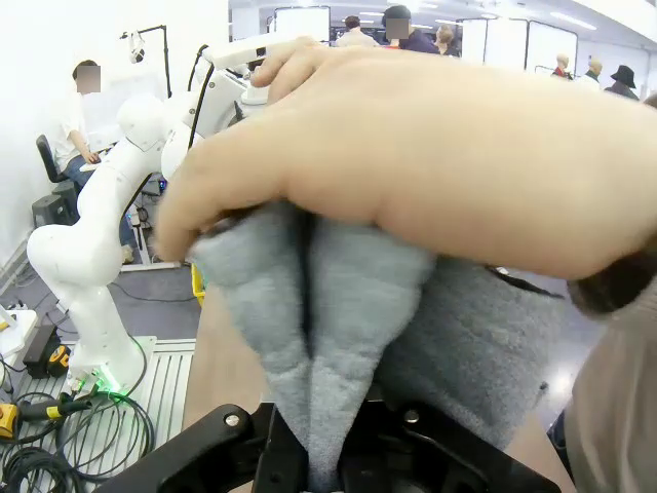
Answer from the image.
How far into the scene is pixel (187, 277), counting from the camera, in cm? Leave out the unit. 242.5
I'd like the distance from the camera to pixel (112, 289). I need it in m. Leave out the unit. 2.298
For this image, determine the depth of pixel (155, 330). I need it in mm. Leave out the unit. 1981
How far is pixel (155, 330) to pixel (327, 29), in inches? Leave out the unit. 208.0
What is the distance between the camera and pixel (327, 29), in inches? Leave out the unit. 204.7
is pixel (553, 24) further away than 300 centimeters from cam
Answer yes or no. yes
